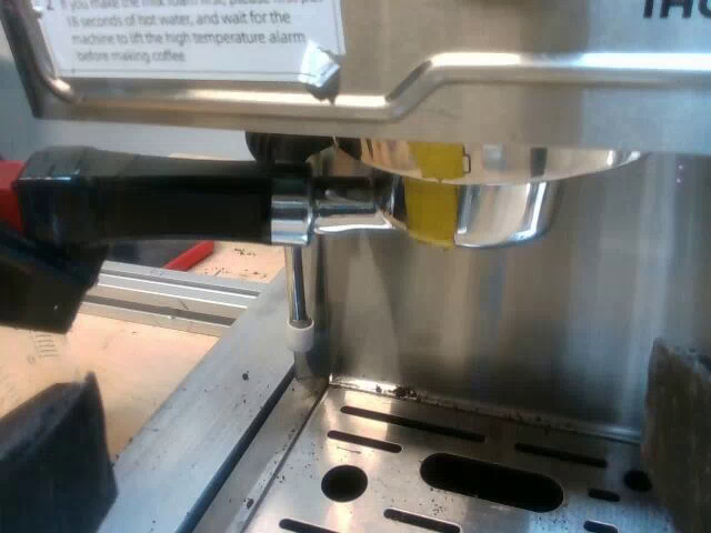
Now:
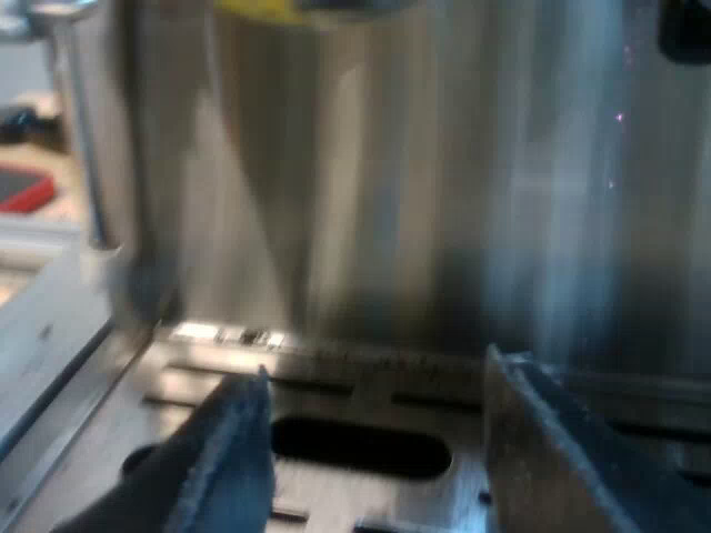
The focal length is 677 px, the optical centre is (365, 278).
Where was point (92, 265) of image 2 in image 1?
[293, 336]
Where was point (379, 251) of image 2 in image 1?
[509, 335]
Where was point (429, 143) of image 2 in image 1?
[554, 262]
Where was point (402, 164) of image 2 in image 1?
[532, 275]
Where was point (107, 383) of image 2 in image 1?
[300, 418]
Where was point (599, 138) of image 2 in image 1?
[684, 268]
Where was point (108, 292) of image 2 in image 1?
[302, 351]
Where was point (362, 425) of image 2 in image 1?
[494, 466]
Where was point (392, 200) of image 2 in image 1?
[522, 299]
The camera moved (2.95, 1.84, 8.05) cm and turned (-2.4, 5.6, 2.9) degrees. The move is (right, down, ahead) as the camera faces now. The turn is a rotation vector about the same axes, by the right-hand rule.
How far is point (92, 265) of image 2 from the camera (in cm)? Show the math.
Same point in image 1: (293, 336)
Lens distortion: small
Corrected for the turn = (293, 336) rotated by (2.4, -5.6, -2.9) degrees = (228, 313)
Parallax in x = 228 - 92 = 136 px
Pixels from centre = 228 - 365 = -137 px
Depth = (focal length * move right - pixels from centre * move ahead) / parallax = (677 * 2.95 - (-137) * 8.05) / 136 = (1997.15 - (-1102.85)) / 136 = 3100 / 136 = 22.8 cm
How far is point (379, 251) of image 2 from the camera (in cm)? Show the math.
Same point in image 1: (509, 335)
Lens distortion: small
Corrected for the turn = (509, 335) rotated by (2.4, -5.6, -2.9) degrees = (443, 300)
Parallax in x = 443 - 379 = 64 px
Pixels from centre = 443 - 365 = 78 px
Depth = (focal length * move right - pixels from centre * move ahead) / parallax = (677 * 2.95 - 78 * 8.05) / 64 = (1997.15 - 627.9) / 64 = 1369.25 / 64 = 21.4 cm
